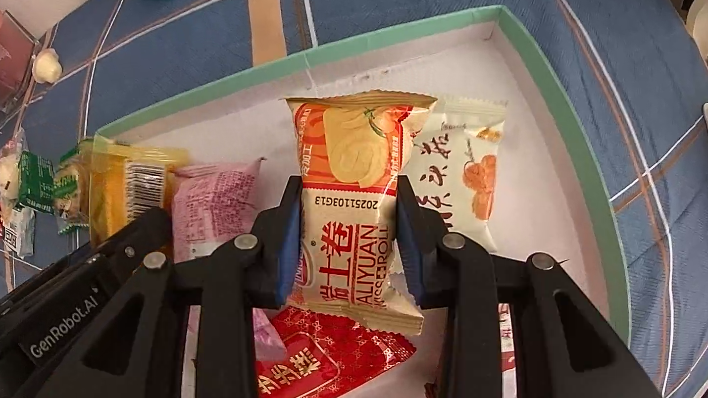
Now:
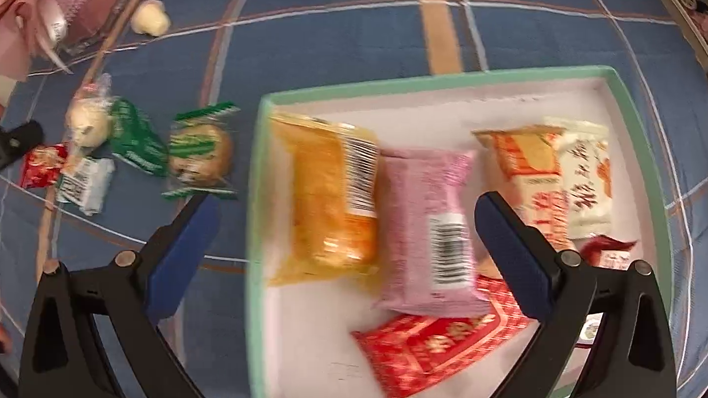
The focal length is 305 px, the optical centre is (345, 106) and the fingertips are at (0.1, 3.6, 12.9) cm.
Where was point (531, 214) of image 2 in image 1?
[315, 258]
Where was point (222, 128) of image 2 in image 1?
[81, 166]
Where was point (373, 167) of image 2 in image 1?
[158, 193]
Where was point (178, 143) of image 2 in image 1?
[57, 185]
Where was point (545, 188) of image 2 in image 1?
[349, 216]
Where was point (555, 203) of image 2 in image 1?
[361, 244]
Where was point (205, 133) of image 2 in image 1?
[71, 173]
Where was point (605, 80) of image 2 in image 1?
[496, 24]
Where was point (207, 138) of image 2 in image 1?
[72, 177]
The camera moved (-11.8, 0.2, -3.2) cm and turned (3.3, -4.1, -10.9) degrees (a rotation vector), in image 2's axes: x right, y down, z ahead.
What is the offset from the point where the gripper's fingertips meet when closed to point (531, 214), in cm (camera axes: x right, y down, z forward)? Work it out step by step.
In image 1: (315, 258)
Lens distortion: too large to triangulate
Depth ≈ 13.5 cm
Right of the camera ≈ 10.0 cm
Down from the camera ≈ 5.8 cm
From the fingertips = (right, down, depth) - fingertips = (10.0, 5.8, 13.5) - (0.1, 3.6, 12.9) = (9.9, 2.2, 0.6) cm
If I closed now, would that point be between the fingertips? no
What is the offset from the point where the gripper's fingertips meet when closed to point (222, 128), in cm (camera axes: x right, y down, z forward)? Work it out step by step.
In image 1: (81, 166)
Lens distortion: too large to triangulate
Depth ≈ 22.7 cm
Right of the camera ≈ -9.8 cm
Down from the camera ≈ 1.7 cm
From the fingertips = (right, down, depth) - fingertips = (-9.8, 1.7, 22.7) - (0.1, 3.6, 12.9) = (-9.9, -1.9, 9.8) cm
If I closed now, would that point be between the fingertips? no
